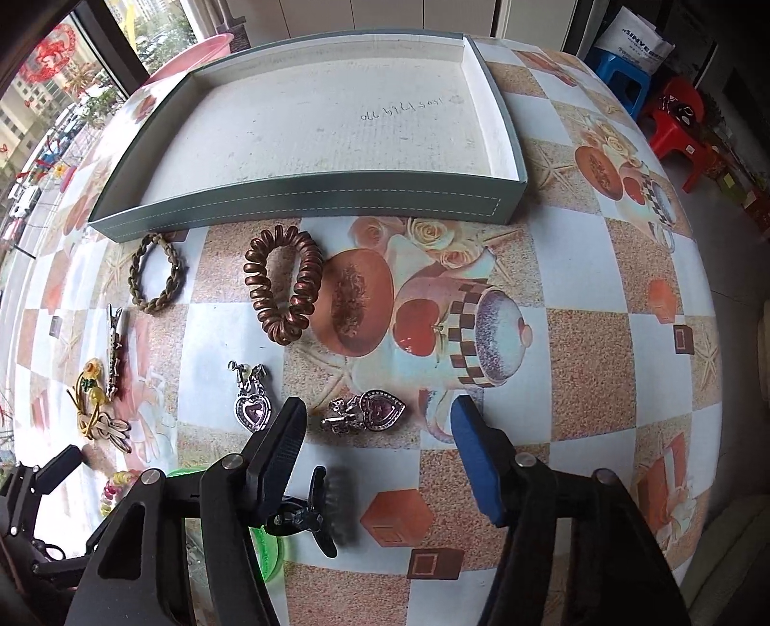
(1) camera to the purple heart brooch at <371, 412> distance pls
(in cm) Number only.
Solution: 12.1
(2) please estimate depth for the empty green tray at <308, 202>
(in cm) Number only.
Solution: 13.7
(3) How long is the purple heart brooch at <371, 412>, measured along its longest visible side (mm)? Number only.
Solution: 35
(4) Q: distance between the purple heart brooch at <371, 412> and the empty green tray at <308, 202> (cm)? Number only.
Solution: 10.5
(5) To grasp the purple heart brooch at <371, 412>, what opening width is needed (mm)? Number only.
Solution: 16
